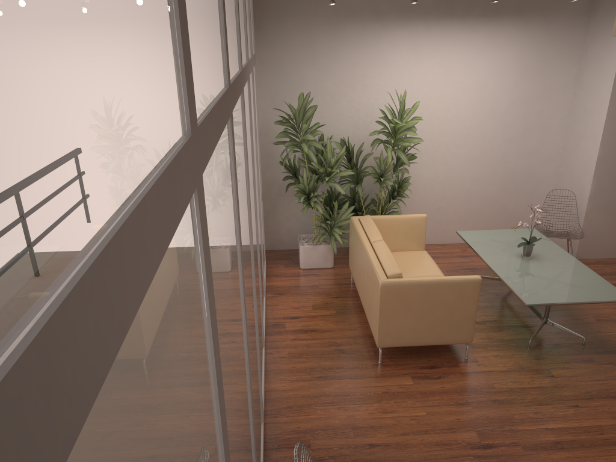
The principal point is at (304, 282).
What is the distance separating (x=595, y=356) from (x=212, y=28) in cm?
456

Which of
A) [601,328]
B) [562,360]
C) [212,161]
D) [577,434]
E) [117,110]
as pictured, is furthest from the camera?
[601,328]

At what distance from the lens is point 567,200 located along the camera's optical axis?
6.91m

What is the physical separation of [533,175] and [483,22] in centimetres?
205

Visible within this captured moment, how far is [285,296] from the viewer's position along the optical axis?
595cm

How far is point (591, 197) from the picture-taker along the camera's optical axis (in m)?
6.45

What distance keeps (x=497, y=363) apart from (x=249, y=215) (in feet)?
9.13

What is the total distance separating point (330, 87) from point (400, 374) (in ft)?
12.1

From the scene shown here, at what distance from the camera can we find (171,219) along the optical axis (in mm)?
770

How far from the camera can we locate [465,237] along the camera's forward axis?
235 inches

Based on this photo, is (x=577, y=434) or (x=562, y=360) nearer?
(x=577, y=434)

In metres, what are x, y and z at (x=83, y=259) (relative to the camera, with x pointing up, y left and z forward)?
(0.02, 0.18, 0.43)

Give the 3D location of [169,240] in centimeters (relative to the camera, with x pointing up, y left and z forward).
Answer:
(6, 19, 75)

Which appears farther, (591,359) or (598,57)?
(598,57)

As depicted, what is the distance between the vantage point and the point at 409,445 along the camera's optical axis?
3.78 metres

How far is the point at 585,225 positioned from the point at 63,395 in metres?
7.28

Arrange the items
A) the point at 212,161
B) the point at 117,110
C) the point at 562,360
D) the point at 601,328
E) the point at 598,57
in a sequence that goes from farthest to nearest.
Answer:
the point at 598,57
the point at 601,328
the point at 562,360
the point at 212,161
the point at 117,110

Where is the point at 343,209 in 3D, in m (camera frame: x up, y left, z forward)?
(0.88, -0.47, 6.37)

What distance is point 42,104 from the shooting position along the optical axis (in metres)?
0.37

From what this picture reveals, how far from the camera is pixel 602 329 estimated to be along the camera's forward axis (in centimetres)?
520

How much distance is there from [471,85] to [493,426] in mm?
4373

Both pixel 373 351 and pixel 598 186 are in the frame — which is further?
pixel 598 186

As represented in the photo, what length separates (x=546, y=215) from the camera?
659 cm
